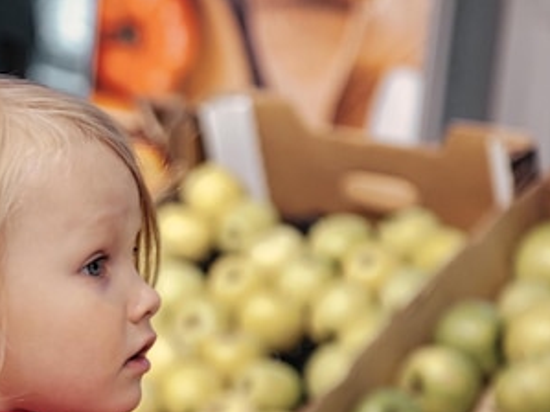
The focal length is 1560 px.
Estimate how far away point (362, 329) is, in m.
2.955
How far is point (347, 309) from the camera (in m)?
3.008
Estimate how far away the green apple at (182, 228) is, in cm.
330.9
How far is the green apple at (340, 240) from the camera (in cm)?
322.9
